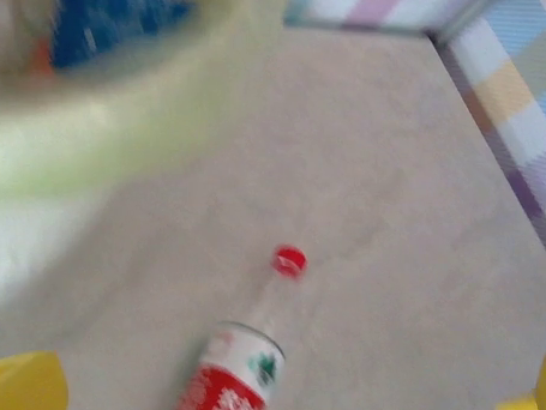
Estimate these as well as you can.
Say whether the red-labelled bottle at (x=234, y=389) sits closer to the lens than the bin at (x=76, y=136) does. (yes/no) no
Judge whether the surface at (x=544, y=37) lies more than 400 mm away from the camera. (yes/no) yes
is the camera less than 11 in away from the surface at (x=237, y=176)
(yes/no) no
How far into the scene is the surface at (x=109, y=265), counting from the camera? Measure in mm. 411 mm or so.
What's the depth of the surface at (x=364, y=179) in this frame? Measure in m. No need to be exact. 0.60 m, roughly.
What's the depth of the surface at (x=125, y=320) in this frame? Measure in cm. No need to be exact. It's 40 cm away.
